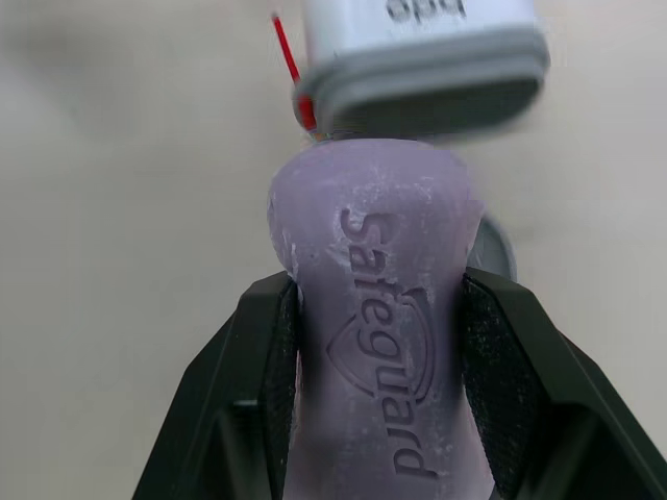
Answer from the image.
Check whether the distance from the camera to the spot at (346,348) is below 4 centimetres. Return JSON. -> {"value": false}
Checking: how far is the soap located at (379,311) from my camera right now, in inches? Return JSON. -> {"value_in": 3.1}
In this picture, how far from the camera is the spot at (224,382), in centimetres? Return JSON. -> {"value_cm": 6.0}
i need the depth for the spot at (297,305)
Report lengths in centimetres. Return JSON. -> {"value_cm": 8.1}
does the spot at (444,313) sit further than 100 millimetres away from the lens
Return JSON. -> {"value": false}
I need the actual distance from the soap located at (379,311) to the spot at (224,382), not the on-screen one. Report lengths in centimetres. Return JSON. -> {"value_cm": 3.2}
